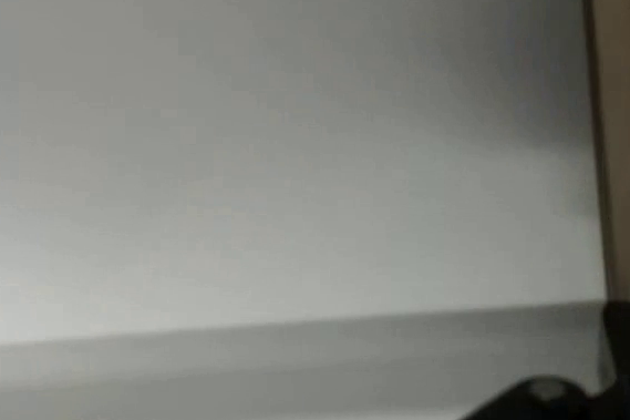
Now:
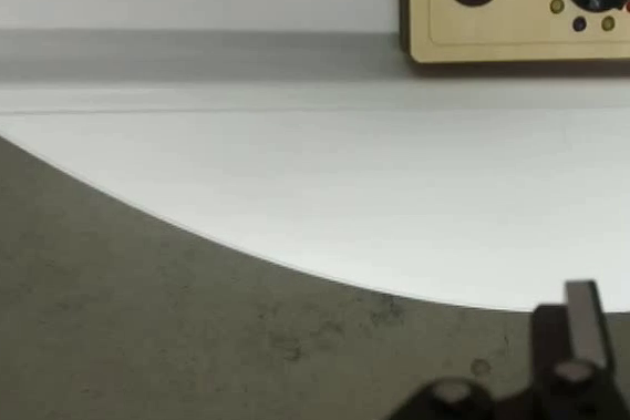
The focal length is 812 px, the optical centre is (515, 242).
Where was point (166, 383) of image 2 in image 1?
out of view
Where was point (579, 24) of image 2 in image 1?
out of view
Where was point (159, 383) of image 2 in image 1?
out of view
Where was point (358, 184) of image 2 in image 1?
out of view
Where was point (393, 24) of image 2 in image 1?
[597, 293]
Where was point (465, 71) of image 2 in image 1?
out of view
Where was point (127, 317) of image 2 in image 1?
out of view
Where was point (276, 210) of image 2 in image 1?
out of view
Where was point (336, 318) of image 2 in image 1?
out of view
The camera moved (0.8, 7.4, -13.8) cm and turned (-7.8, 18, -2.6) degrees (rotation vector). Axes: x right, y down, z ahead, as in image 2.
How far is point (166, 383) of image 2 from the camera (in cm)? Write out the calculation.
Match in image 1: out of view, so can't triangulate
Depth by eye ≈ 115.0 cm
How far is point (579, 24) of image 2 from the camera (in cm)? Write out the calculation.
Match in image 1: out of view, so can't triangulate
Depth by eye ≈ 32.1 cm
